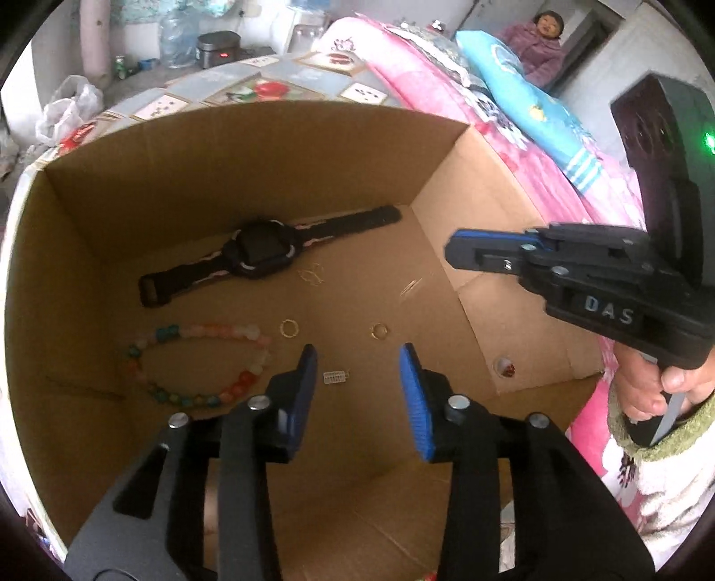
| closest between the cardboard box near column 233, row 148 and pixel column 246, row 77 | The cardboard box near column 233, row 148. |
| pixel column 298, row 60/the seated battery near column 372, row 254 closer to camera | Not found. |
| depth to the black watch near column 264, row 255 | 19 cm. |
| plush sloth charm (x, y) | Not visible. |
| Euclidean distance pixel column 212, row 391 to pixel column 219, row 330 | 4 cm. |
